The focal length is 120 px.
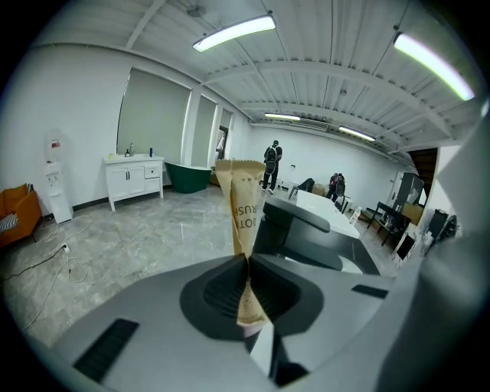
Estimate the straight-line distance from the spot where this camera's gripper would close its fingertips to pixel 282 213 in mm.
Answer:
73

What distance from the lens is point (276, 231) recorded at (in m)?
0.169

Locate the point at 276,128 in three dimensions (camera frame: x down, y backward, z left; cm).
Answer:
(-287.9, -427.5, -128.6)

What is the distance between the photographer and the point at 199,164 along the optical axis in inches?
130.04

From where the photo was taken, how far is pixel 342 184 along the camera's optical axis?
2.773 meters

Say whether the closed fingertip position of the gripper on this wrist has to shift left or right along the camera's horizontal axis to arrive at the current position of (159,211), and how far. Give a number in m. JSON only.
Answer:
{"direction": "left", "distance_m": 1.372}

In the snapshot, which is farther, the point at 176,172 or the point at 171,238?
the point at 176,172

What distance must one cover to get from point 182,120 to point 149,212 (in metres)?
2.316

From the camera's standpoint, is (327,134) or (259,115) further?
(259,115)

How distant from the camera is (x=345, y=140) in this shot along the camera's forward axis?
308.3 cm

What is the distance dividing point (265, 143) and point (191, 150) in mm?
3168

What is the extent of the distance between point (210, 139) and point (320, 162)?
4.098m

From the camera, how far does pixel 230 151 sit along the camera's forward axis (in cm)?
420.8

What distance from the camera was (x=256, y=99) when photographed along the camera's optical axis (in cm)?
299.5

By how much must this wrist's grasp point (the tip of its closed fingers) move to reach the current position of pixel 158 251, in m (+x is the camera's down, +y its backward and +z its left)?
(0.499, -0.857, 0.907)

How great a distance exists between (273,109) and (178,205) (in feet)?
13.037

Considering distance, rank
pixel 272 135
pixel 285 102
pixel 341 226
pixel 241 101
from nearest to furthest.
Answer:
pixel 341 226 → pixel 285 102 → pixel 241 101 → pixel 272 135

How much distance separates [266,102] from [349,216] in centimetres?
459.3

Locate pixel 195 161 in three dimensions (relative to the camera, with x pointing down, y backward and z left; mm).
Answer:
(-1067, -3142, 1442)

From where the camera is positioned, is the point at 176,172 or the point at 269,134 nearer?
the point at 176,172

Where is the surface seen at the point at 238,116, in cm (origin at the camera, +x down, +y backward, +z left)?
(-310.6, -389.2, 24.7)

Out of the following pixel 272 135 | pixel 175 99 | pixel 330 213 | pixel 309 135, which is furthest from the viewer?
pixel 272 135

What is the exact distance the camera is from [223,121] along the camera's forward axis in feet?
11.701

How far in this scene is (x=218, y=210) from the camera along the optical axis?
2.058m

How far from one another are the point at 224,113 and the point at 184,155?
2.126 metres

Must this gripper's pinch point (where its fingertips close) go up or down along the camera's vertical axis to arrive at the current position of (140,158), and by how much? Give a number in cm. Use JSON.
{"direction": "up", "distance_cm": 70.7}

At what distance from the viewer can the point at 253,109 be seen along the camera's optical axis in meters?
3.668
